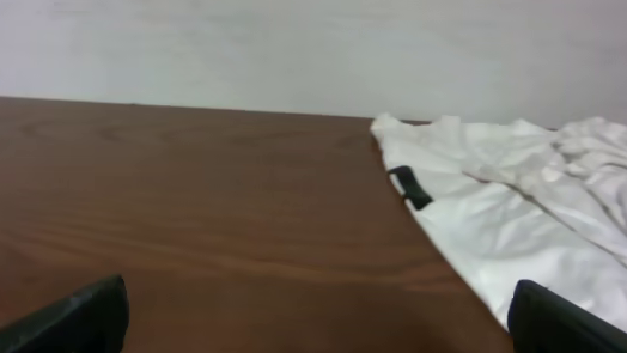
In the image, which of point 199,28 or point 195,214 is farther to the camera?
point 199,28

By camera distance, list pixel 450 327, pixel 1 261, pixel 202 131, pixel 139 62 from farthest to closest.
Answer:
pixel 139 62 > pixel 202 131 > pixel 1 261 > pixel 450 327

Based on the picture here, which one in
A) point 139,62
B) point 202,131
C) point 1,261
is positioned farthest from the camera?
point 139,62

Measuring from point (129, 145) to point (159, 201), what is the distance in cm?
14.9

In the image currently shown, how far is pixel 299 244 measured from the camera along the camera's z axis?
1.181ft

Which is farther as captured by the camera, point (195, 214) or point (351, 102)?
point (351, 102)

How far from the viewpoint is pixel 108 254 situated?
13.46 inches

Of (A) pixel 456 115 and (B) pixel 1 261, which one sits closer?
(B) pixel 1 261

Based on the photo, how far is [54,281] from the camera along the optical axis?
31.4 centimetres

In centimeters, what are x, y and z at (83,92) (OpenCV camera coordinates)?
(-38.0, -13.9, 63.9)

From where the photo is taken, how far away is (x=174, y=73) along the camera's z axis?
60.8cm

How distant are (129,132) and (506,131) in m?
0.542

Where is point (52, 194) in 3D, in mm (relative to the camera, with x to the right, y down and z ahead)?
(-280, 19, 417)

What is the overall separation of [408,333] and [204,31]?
493 mm

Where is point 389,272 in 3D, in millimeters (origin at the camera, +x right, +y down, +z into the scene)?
(65, 82, 333)

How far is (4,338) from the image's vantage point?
65 millimetres

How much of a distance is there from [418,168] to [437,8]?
0.767ft

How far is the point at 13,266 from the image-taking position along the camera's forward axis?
0.327m

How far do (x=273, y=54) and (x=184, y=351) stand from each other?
436 mm

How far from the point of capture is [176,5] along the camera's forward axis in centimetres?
55.4

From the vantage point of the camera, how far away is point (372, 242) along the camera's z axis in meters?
0.364

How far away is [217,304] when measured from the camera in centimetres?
29.9

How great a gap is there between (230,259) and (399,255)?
0.150 metres
